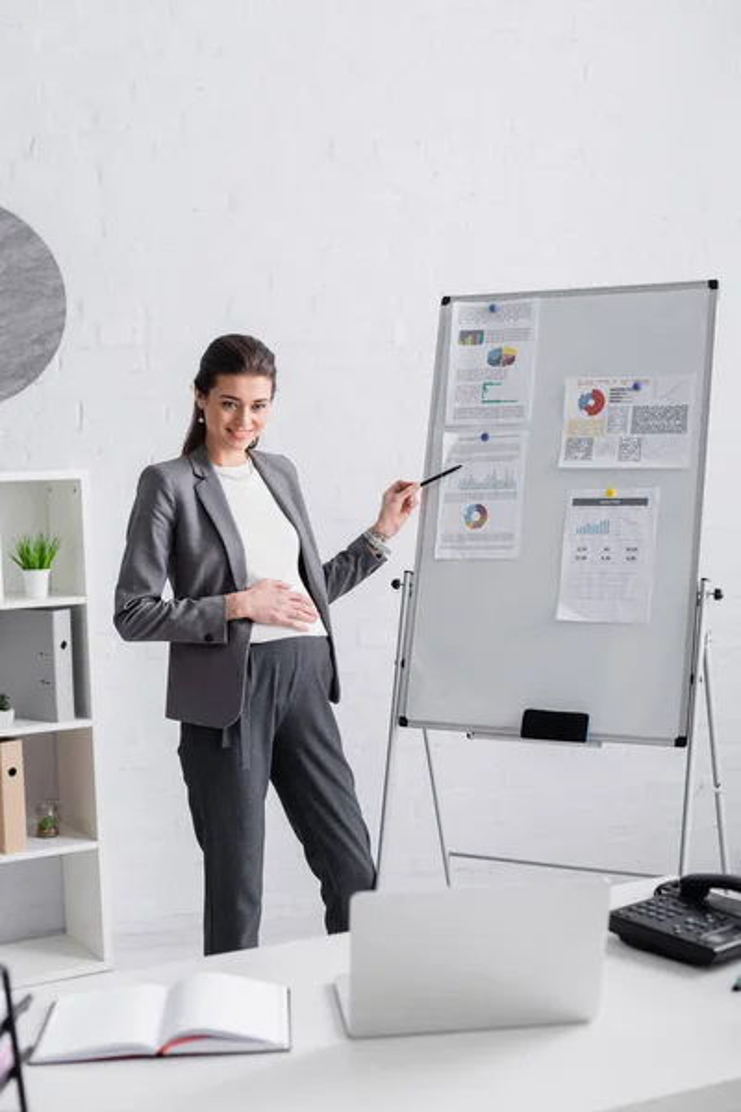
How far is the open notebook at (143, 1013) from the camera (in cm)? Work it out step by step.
Edges: (42, 1025), (290, 1012)
True size ≈ 26.3 cm
Size in the image = sqrt((290 - 42)^2 + (1025 - 1012)^2) = 248 px
Focal length ≈ 1330 px
Depth = focal length * true size / size in the image = 1330 * 26.3 / 248 = 141.0 cm
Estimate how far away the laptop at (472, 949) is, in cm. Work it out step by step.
Edges: (336, 981), (603, 962)
True size ≈ 28.2 cm
Size in the image = sqrt((603 - 336)^2 + (981 - 962)^2) = 268 px
Depth = focal length * true size / size in the image = 1330 * 28.2 / 268 = 139.9 cm
